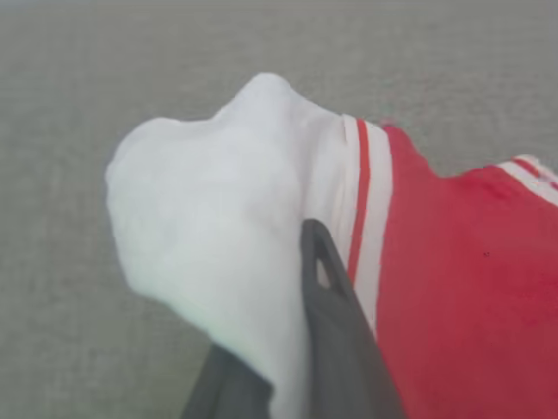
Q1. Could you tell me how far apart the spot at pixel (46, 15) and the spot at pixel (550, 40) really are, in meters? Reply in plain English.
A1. Best guess: 0.296 m.

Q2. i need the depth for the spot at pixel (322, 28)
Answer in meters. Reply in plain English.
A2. About 0.235 m from the camera.

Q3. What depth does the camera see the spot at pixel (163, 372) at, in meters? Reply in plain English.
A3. Maybe 0.153 m.

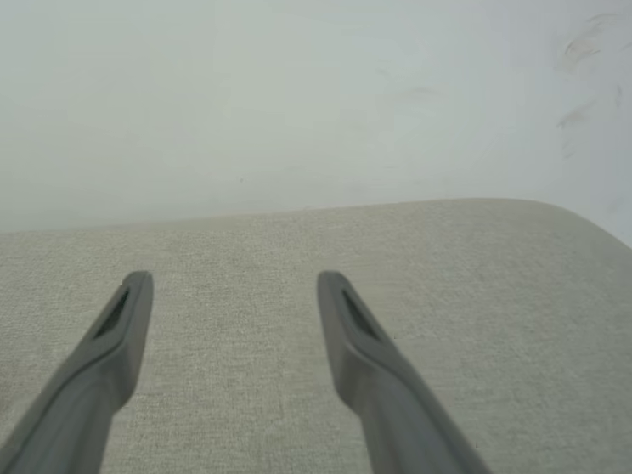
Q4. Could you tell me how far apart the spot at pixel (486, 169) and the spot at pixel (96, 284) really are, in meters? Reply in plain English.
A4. Best guess: 0.534 m.

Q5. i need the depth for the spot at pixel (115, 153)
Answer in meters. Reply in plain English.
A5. About 0.506 m from the camera.

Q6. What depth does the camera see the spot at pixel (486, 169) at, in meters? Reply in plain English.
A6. Maybe 0.629 m.

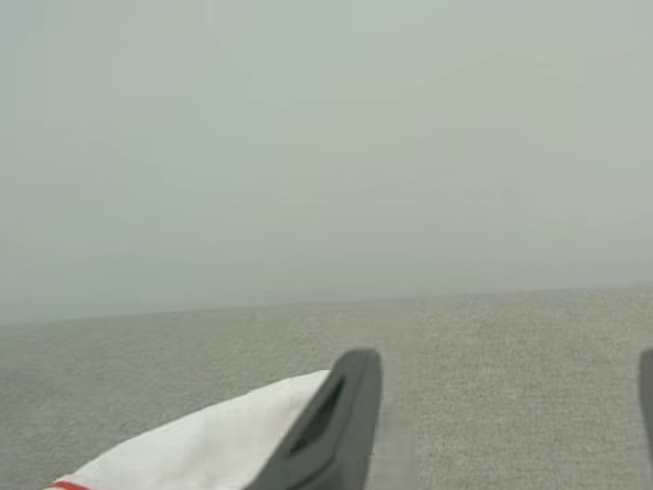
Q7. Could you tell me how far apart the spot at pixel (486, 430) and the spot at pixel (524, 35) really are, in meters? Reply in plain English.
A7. Best guess: 0.347 m.

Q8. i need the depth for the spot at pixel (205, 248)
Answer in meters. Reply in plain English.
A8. About 0.689 m from the camera.

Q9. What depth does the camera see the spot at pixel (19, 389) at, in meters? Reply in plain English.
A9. Maybe 0.459 m.

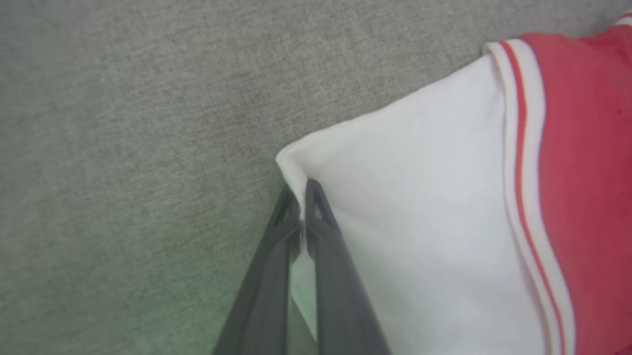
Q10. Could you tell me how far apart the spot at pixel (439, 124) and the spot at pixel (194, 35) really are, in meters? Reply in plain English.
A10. Best guess: 0.110 m.

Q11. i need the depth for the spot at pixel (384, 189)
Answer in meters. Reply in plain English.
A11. About 0.104 m from the camera.

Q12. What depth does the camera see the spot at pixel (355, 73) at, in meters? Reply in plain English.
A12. Maybe 0.101 m.

